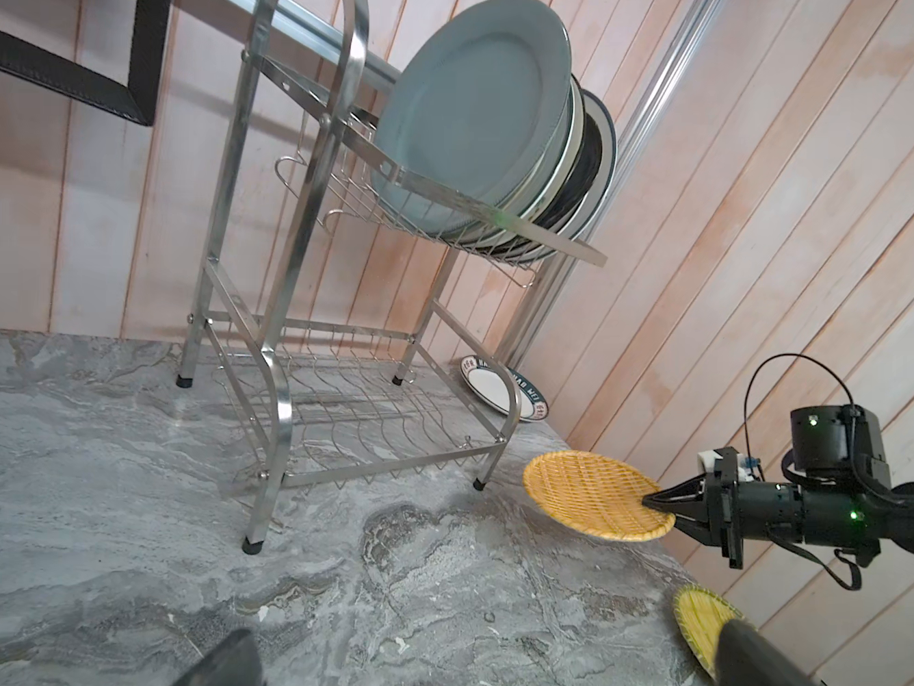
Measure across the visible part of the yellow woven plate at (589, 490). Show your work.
True size ~ 17.2 cm
Opposite edges: (524, 471), (674, 521)
Size in pixels = sqrt((674 - 524)**2 + (521 - 471)**2) = 158 px
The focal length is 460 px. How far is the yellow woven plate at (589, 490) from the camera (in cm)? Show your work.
Depth = focal length * true size / size in pixels = 460 * 17.2 / 158 = 50.1 cm
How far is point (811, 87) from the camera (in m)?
0.709
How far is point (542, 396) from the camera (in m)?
0.969
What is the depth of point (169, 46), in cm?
44.9
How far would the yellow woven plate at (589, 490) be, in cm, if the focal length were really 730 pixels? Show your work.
Depth = focal length * true size / size in pixels = 730 * 17.2 / 158 = 79.5 cm
